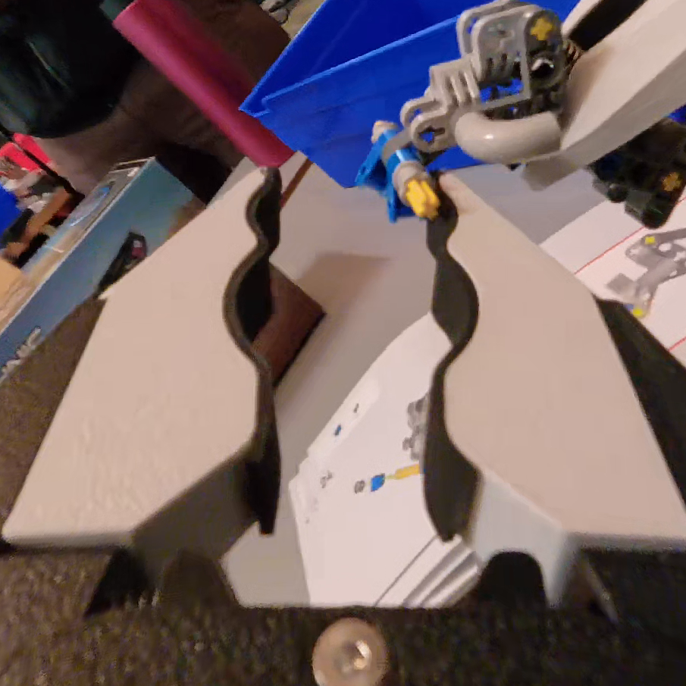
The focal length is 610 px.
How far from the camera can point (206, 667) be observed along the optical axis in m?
0.055

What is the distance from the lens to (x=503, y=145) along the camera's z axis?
10.7cm

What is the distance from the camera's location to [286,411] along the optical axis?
0.362 meters

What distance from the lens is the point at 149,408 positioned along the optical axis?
80mm
